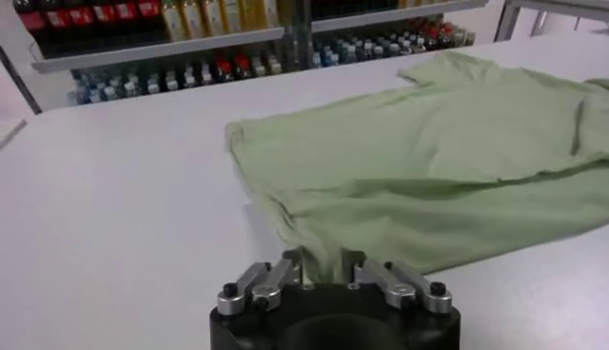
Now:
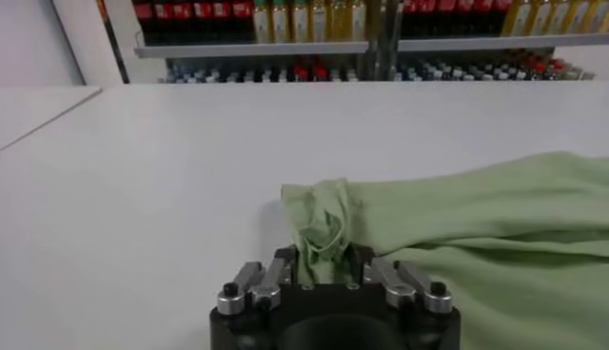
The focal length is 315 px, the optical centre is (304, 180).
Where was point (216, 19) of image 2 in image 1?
[122, 21]
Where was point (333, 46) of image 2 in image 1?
[250, 35]
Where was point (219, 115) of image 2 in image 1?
[165, 127]
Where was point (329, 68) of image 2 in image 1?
[250, 56]
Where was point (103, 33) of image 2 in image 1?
out of view
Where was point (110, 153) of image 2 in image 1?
[70, 184]
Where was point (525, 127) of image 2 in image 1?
[426, 96]
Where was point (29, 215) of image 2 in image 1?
[15, 258]
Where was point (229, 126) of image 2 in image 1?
[179, 137]
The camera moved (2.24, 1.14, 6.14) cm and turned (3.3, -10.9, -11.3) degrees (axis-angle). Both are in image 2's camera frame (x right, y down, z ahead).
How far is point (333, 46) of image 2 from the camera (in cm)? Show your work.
In image 1: (250, 35)
Lens distortion: small
Without the rotation = (250, 35) rotated by (-3.3, 10.9, 11.3) degrees = (337, 55)
Shift in y = 55 - 46 = 9 px, too small to triangulate
Estimated depth ≈ 117.8 cm
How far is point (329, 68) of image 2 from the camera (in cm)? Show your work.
In image 1: (250, 56)
Lens distortion: small
Without the rotation = (250, 56) rotated by (-3.3, 10.9, 11.3) degrees = (333, 75)
Shift in y = 75 - 68 = 7 px, too small to triangulate
Estimated depth ≈ 142.2 cm
